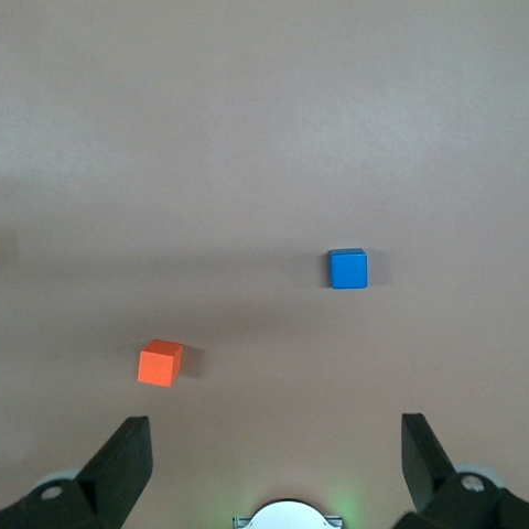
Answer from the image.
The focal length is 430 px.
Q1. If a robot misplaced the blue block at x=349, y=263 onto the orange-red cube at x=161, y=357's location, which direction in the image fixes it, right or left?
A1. right

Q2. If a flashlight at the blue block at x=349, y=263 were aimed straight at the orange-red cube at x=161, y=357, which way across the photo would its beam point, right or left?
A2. left

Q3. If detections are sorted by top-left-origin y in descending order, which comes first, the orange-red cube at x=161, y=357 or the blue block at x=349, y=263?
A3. the orange-red cube

